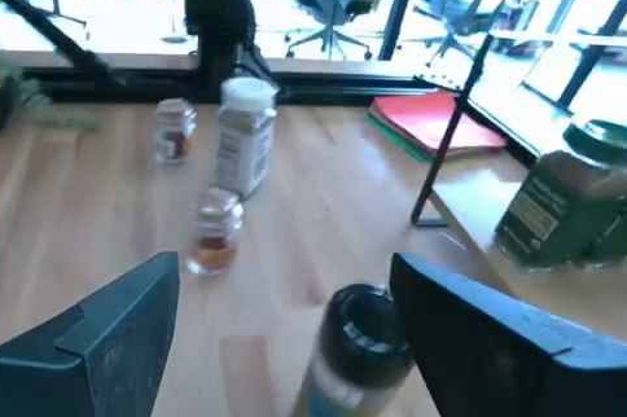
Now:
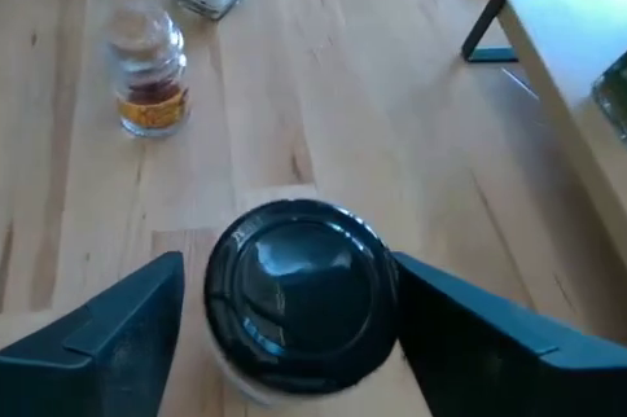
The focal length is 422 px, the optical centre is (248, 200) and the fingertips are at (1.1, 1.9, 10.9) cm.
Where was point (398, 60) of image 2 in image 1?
[370, 225]
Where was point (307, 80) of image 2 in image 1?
[312, 239]
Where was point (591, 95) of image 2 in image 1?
[493, 243]
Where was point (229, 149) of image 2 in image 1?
[266, 283]
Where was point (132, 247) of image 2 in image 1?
[207, 349]
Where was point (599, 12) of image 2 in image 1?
[491, 195]
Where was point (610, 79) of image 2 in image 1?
[499, 233]
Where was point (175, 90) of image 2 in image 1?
[230, 242]
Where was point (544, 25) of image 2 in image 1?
[457, 202]
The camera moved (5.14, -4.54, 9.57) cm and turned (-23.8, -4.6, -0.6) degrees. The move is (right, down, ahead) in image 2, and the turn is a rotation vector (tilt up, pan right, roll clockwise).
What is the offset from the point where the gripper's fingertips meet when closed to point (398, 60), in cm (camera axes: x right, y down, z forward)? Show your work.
In image 1: (370, 225)
Lens distortion: small
With the camera's turn undone = (370, 225) rotated by (23.8, 4.6, 0.6) degrees = (418, 43)
Parallax in x = 418 - 398 = 20 px
Pixels from centre = 418 - 248 = 170 px
Depth = (focal length · move right - pixels from centre · move ahead) / parallax = (422 · 5.14 - 170 · 9.57) / 20 = (2169.08 - 1626.9) / 20 = 542.18 / 20 = 27.1 cm
Right of the camera = (x - centre x) · depth / focal length = (398 - 248) · 27.1 / 422 = 9.6 cm
Down from the camera = (y - centre y) · depth / focal length = (60 - 200) · 27.1 / 422 = -9.0 cm
From the fingertips = (right, down, depth) - fingertips = (9.6, -9.0, 27.1) - (1.1, 1.9, 10.9) = (8.5, -10.9, 16.2) cm
Between the fingers? no
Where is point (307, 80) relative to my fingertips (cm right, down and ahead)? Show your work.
In image 1: (312, 239)
Lens distortion: small
With the camera's turn undone = (312, 239) rotated by (23.8, 4.6, 0.6) degrees = (352, 59)
Parallax in x = 352 - 307 = 45 px
Pixels from centre = 352 - 248 = 104 px
Depth = (focal length · move right - pixels from centre · move ahead) / parallax = (422 · 5.14 - 104 · 9.57) / 45 = (2169.08 - 995.28) / 45 = 1173.8 / 45 = 26.1 cm
Right of the camera = (x - centre x) · depth / focal length = (307 - 248) · 26.1 / 422 = 3.6 cm
Down from the camera = (y - centre y) · depth / focal length = (80 - 200) · 26.1 / 422 = -7.4 cm
From the fingertips = (right, down, depth) - fingertips = (3.6, -7.4, 26.1) - (1.1, 1.9, 10.9) = (2.5, -9.3, 15.2) cm
Between the fingers? no
